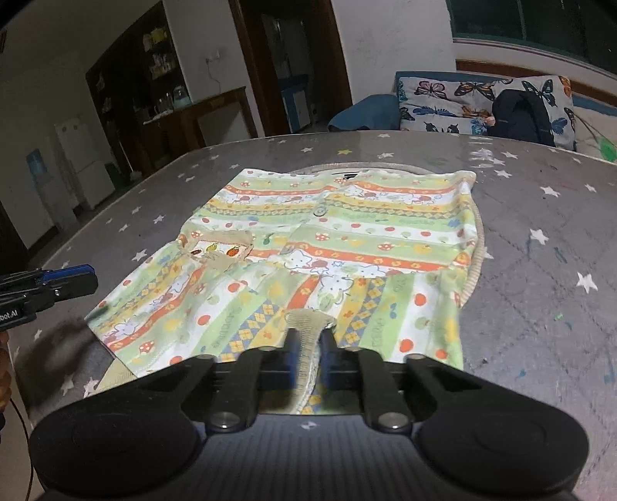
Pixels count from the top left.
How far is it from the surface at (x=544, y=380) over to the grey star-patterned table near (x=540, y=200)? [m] ~0.232 meters
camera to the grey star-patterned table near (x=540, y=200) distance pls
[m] ~0.245 meters
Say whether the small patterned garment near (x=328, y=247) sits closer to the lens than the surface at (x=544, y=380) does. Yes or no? No
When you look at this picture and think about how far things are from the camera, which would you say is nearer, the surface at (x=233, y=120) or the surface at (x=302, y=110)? The surface at (x=233, y=120)
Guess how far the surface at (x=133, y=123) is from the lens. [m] ~3.246 meters
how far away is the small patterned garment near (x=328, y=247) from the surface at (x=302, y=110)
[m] ~3.389 meters
